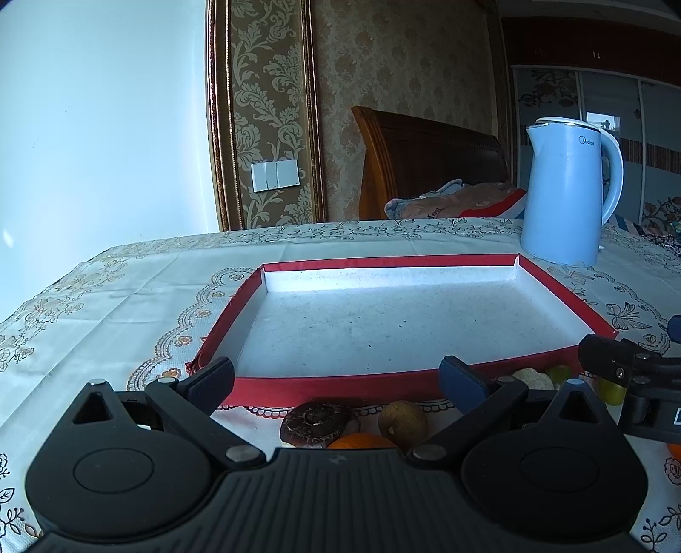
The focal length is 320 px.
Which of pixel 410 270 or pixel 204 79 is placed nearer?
pixel 410 270

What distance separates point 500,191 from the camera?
1659 millimetres

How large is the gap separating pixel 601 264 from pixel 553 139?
0.22 m

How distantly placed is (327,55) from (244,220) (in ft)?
2.49

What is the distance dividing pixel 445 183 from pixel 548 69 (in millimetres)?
2673

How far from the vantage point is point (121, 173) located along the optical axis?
700mm

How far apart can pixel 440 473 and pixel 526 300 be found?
1.043ft

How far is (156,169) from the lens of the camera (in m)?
0.75

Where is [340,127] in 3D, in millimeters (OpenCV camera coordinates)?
(16, -624, 1176)

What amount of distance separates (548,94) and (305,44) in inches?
126.29

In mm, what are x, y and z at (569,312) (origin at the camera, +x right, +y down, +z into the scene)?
(225, 28, 248)

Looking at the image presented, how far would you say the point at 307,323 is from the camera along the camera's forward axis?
0.30m

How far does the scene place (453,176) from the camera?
1.68 m

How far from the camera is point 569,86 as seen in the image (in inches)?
89.30

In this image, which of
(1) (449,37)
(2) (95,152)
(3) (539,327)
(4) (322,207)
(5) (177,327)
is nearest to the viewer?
(3) (539,327)

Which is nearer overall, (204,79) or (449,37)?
(204,79)

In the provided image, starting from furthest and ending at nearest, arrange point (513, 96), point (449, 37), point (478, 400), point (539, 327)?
1. point (513, 96)
2. point (449, 37)
3. point (539, 327)
4. point (478, 400)

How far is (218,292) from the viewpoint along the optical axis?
380 mm

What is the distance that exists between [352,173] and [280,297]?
3.452 feet

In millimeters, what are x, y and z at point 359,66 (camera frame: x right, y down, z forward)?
(101, -947, 1156)

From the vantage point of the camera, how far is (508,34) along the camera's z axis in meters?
2.41

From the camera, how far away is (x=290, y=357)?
0.828ft

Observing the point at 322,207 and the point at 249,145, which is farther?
the point at 322,207
